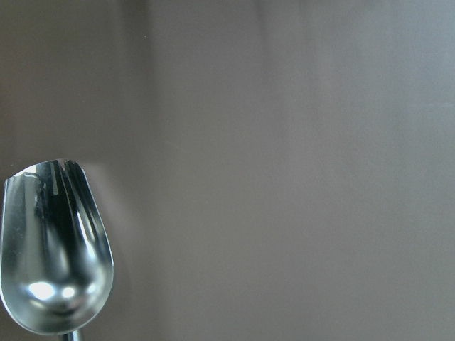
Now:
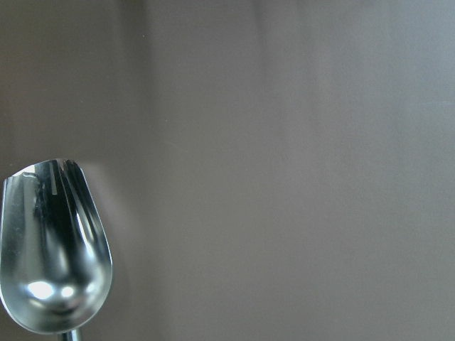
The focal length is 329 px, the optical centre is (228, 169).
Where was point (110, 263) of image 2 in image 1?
[111, 264]
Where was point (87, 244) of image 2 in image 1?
[88, 244]
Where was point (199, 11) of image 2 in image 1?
[201, 11]
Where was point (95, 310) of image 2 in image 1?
[96, 310]
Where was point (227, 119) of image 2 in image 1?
[228, 120]
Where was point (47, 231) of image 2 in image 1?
[49, 231]
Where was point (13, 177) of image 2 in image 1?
[14, 178]
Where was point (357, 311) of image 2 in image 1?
[359, 312]
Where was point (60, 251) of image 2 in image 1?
[60, 251]
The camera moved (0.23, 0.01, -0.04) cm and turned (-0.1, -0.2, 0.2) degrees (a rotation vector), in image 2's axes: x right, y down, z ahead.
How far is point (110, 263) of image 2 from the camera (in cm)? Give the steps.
Match in image 1: (111, 264)
Lens distortion: small
Without the rotation = (111, 264) rotated by (0.1, 0.2, -0.2) degrees = (113, 264)
Shift in x = 113 - 110 = 3 px, too small to triangulate
Estimated depth ≈ 29.7 cm
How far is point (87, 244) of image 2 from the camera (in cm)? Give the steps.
Match in image 1: (88, 244)
Lens distortion: small
Without the rotation = (88, 244) rotated by (0.1, 0.2, -0.2) degrees = (90, 244)
Shift in x = 90 - 87 = 3 px, too small to triangulate
Estimated depth ≈ 29.6 cm
